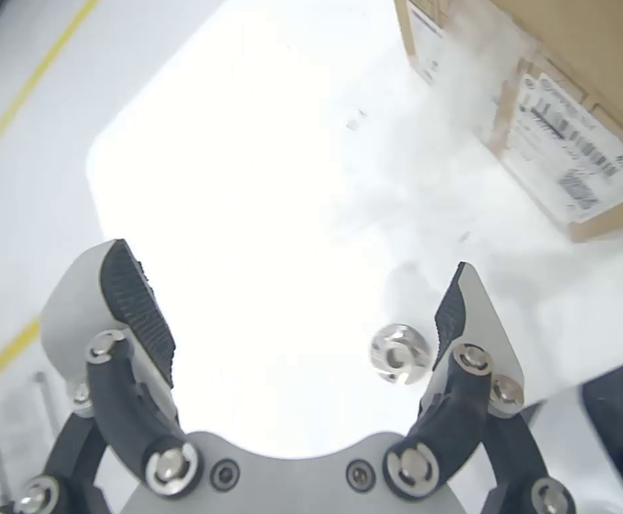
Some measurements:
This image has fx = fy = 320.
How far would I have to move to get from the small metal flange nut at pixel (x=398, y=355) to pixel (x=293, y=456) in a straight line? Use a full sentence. The segment joining the small metal flange nut at pixel (x=398, y=355) and pixel (x=293, y=456) has a length of 16.7 centimeters.
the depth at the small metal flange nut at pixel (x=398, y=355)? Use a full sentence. The camera is separated from the small metal flange nut at pixel (x=398, y=355) by 30.2 centimeters.
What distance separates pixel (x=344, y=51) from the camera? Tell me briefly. In camera coordinates, pixel (x=344, y=51) has a depth of 35.6 centimeters.
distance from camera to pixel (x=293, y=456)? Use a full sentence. The estimated depth of pixel (x=293, y=456) from the camera is 34.7 centimeters.
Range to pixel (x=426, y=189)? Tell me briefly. Pixel (x=426, y=189) is at a depth of 31.5 centimeters.
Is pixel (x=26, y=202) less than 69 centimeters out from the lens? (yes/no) No
